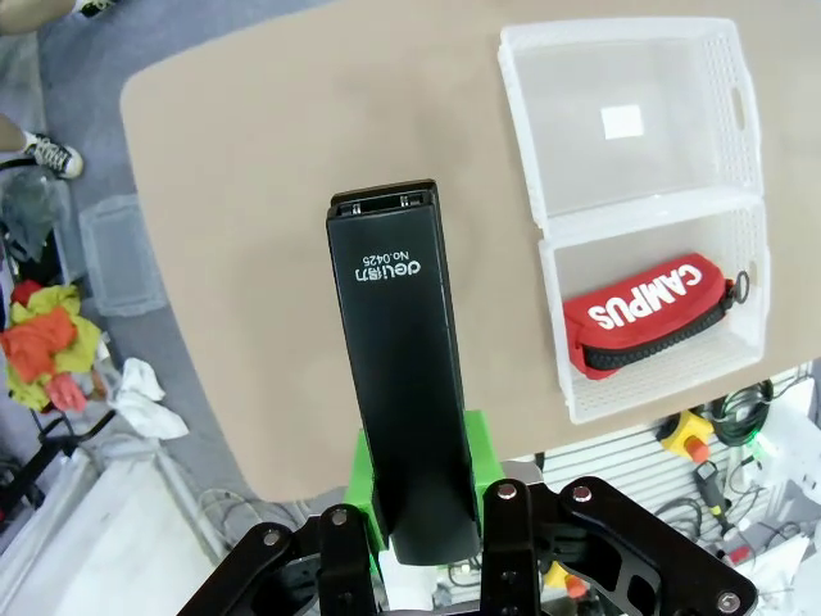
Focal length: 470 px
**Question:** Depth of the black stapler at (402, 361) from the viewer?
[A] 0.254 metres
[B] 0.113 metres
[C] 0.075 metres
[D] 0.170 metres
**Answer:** B

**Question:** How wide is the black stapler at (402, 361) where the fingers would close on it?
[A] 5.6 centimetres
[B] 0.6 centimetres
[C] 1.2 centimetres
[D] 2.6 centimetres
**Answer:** D

